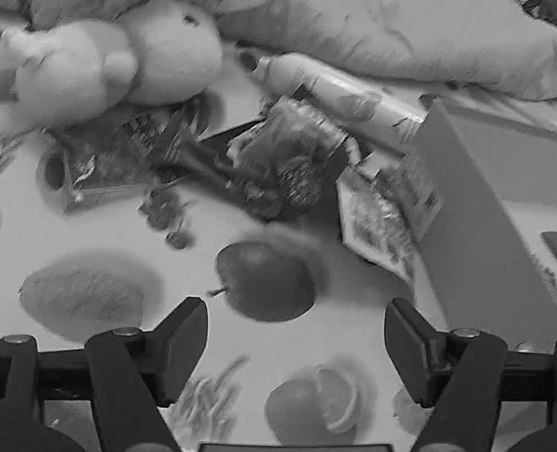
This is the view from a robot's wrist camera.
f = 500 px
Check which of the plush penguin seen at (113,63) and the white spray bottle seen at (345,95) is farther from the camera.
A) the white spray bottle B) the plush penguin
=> A)
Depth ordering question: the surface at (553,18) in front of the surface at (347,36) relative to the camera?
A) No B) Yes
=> A)
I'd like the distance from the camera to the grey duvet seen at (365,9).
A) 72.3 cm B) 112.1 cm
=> A)
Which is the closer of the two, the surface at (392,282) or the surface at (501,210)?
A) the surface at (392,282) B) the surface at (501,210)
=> B)
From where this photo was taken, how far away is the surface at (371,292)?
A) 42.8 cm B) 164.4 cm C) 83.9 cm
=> A)
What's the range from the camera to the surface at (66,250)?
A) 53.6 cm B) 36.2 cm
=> B)
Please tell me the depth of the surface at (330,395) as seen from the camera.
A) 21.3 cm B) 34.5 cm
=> B)
